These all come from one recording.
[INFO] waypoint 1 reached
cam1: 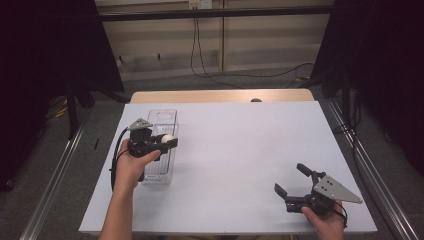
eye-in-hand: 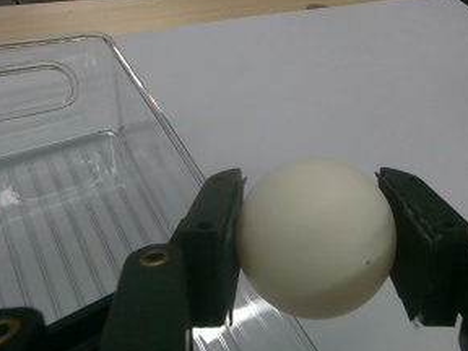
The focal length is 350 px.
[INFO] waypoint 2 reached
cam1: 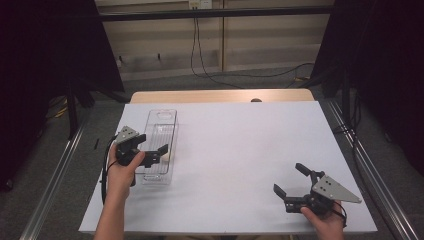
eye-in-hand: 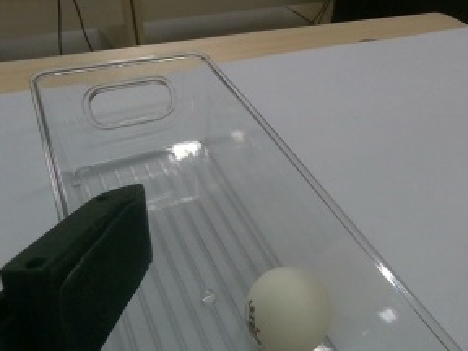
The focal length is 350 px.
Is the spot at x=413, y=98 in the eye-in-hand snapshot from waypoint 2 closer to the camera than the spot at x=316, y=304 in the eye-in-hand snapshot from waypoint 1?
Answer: No
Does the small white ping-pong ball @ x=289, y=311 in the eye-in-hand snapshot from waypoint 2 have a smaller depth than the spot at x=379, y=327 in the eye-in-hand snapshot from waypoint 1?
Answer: Yes
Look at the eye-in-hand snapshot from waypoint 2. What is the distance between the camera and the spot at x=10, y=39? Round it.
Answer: Around 128 centimeters
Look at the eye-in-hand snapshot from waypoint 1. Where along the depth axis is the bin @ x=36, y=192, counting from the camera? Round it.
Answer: Around 22 centimeters
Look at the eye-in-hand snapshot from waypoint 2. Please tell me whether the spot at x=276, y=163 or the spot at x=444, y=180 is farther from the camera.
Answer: The spot at x=444, y=180
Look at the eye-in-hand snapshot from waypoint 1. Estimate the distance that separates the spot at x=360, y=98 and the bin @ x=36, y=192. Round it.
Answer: Around 27 centimeters
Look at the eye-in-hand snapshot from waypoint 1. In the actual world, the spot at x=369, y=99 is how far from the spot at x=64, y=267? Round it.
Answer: Around 28 centimeters
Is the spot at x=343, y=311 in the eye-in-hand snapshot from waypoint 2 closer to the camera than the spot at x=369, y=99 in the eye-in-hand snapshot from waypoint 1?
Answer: Yes
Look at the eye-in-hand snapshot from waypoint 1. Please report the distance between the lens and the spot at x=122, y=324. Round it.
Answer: Around 5 centimeters
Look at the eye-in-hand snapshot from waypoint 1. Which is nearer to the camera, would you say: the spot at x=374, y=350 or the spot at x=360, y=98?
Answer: The spot at x=374, y=350
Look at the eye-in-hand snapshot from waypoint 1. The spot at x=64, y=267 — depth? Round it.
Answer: Around 20 centimeters
